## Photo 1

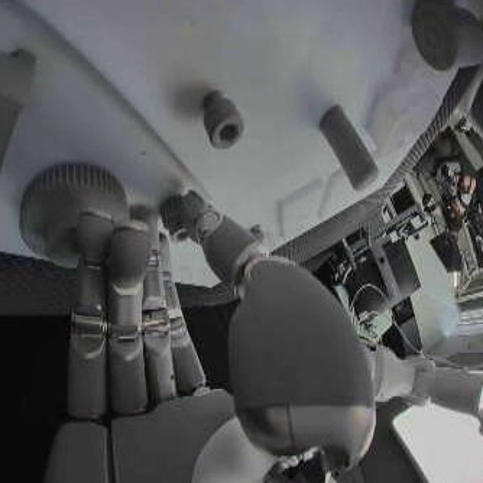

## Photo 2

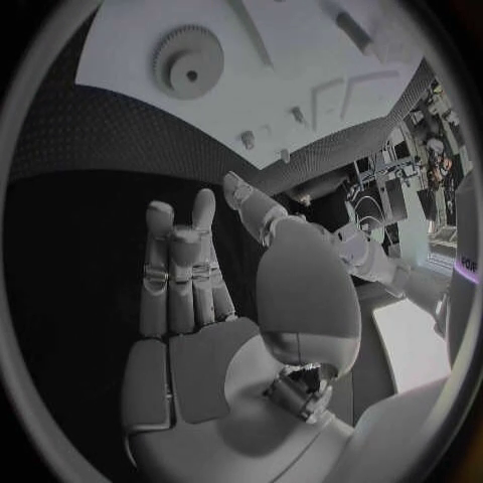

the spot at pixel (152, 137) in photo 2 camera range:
14.1cm
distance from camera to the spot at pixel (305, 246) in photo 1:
49.6cm
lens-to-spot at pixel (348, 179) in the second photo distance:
107.9cm
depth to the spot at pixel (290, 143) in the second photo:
26.6cm
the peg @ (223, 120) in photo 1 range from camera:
5.9cm
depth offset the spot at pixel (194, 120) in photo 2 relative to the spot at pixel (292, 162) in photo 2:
-23.5cm
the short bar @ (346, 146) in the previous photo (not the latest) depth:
9.6cm
